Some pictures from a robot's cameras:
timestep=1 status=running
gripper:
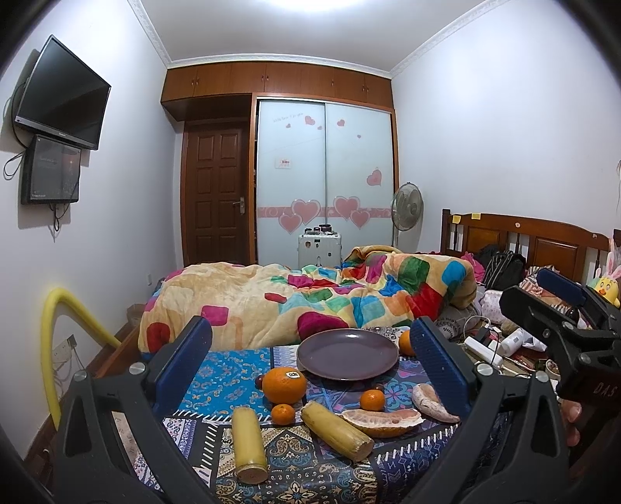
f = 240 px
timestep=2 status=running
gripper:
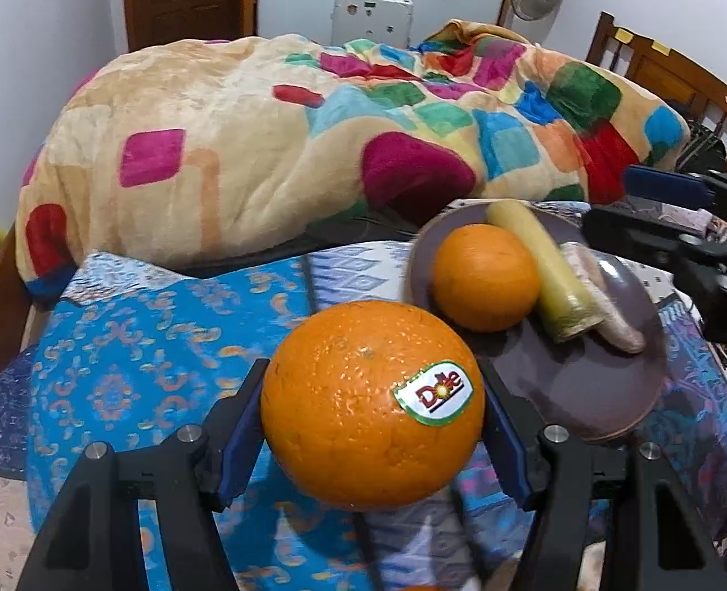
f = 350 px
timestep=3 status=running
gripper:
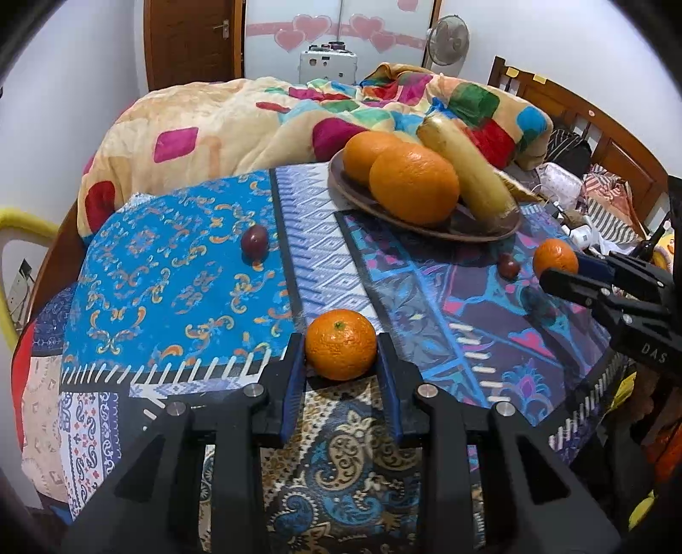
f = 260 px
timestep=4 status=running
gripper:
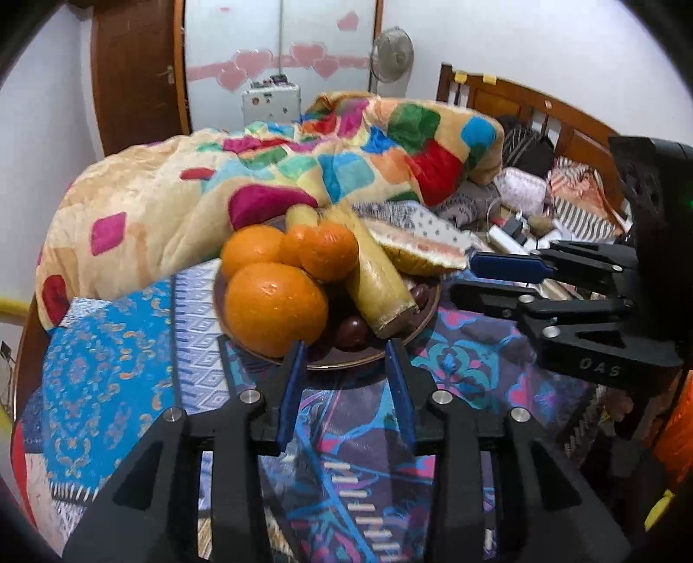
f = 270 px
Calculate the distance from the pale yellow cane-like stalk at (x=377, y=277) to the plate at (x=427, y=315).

That's roughly 52 mm.

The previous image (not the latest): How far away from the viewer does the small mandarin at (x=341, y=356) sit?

The depth is 106 mm.

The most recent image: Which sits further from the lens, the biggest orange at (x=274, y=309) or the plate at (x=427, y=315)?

My answer is the plate.

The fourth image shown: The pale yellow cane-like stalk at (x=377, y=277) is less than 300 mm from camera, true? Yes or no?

yes

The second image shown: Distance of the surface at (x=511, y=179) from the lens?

Around 450 mm.

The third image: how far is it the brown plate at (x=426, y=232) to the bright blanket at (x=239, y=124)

I'd say 432 mm.

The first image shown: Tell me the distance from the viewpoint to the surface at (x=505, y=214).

It's about 1139 mm away.

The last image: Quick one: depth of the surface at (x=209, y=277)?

Approximately 240 mm.

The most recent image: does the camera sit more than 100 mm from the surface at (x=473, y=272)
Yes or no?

yes

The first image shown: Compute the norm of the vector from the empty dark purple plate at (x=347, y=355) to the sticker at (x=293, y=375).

160 mm

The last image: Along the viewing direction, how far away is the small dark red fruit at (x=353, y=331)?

I'd say 170 mm.

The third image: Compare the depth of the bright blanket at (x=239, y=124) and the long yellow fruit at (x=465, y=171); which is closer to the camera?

Closer: the long yellow fruit

